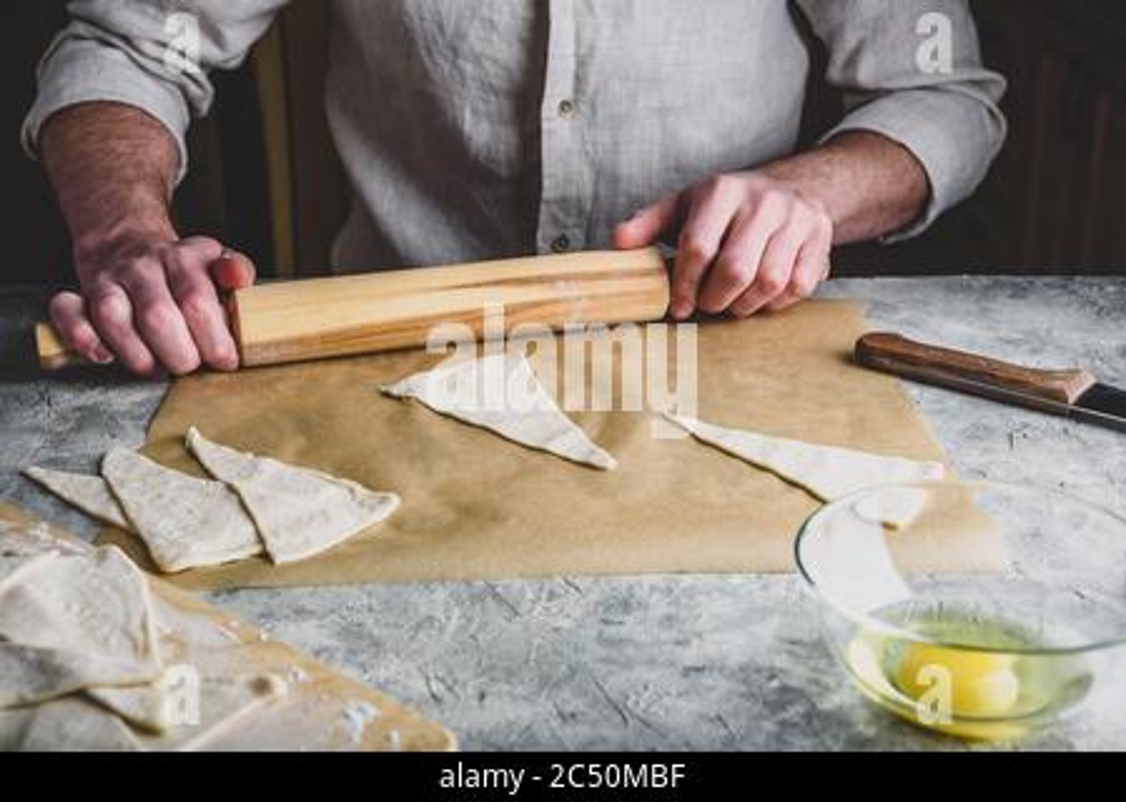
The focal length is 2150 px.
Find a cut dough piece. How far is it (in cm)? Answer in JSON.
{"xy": [813, 462], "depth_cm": 92.9}
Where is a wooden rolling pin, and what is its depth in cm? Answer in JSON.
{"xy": [427, 304], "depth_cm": 104.5}
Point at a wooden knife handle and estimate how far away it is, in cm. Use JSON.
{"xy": [971, 372], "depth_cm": 99.5}
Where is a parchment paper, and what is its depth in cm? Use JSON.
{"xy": [540, 489], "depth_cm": 91.3}
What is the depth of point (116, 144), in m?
1.177
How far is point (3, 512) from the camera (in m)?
0.905
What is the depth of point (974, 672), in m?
0.750
